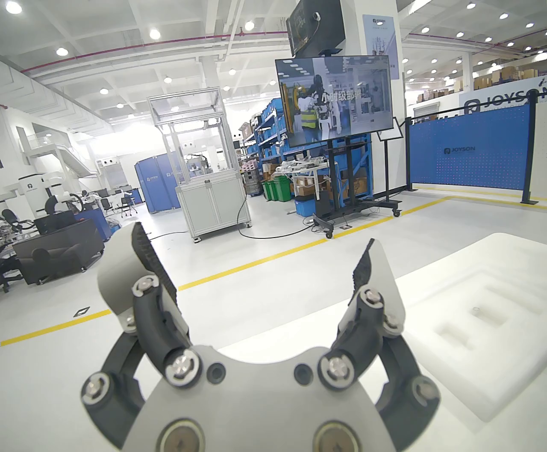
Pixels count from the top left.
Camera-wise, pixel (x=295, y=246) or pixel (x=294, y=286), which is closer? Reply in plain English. Pixel (x=294, y=286) is in front.
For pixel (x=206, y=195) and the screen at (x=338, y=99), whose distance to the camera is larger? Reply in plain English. Pixel (x=206, y=195), by depth.
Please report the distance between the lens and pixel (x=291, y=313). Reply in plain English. Close to 1.32 m.
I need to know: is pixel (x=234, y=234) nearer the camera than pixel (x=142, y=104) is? Yes
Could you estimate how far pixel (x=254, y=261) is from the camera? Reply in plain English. 2.10 m from the camera.
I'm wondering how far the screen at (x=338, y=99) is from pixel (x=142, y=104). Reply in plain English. ~7.74 m
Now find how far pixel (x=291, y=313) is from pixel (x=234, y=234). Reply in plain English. Estimated: 1.90 m.
